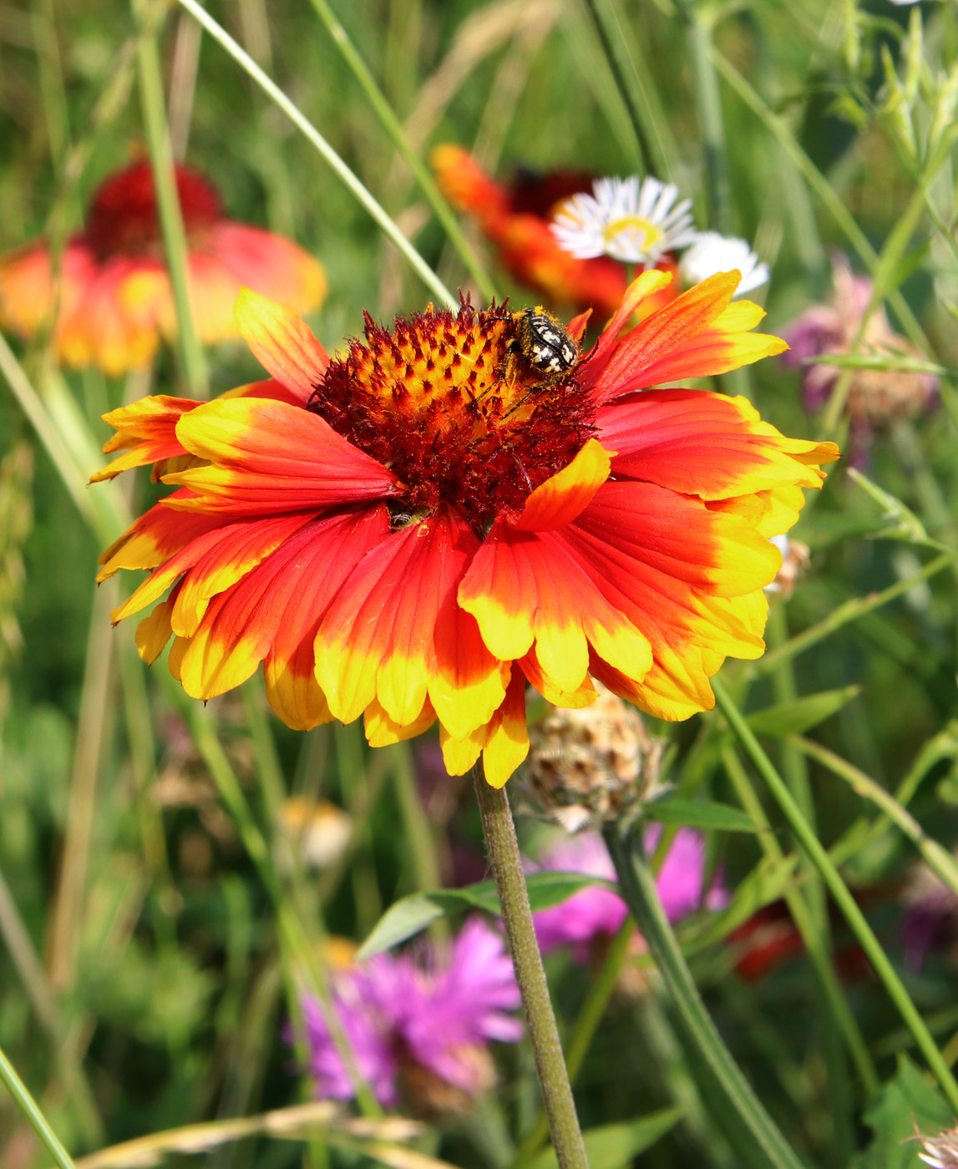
The span of the flower center disc at 455,412 from edge to edge is 2.7 centimetres.
Lengthwise, the orange and yellow flower at 466,523 comes in at around 7.0 centimetres.
